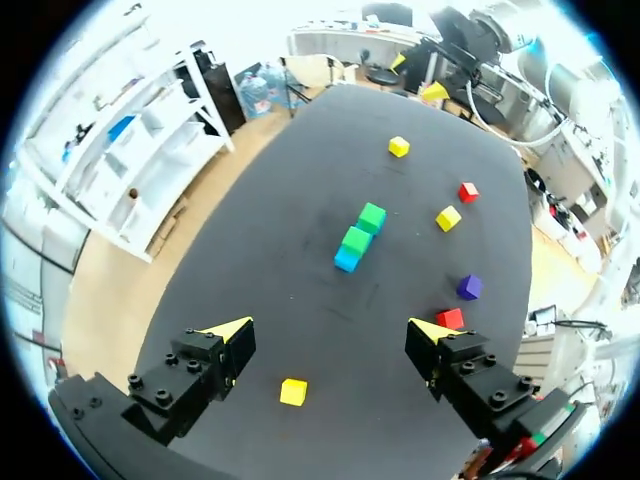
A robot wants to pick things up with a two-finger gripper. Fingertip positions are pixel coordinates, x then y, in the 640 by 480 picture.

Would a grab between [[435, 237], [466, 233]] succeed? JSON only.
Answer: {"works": false, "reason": "slips"}

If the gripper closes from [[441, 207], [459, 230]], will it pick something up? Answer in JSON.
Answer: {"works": true}

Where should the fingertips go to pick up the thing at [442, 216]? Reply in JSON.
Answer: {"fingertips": [[437, 210], [458, 230]]}

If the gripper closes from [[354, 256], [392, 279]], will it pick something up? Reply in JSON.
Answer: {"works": false, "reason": "finger_hits_object"}

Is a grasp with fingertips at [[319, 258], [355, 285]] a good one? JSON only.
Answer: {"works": false, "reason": "misses"}

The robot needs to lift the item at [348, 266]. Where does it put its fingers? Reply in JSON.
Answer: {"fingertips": [[337, 242], [367, 261]]}

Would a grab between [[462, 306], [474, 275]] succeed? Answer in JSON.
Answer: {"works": true}

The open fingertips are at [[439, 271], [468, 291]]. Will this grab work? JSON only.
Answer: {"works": false, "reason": "finger_hits_object"}

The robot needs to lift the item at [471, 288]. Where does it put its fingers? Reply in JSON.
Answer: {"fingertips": [[449, 280], [482, 297]]}

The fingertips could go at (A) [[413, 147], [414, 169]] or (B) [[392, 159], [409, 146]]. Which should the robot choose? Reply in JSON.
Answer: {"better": "B", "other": "misses"}

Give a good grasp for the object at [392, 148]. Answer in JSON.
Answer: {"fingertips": [[388, 139], [401, 162]]}

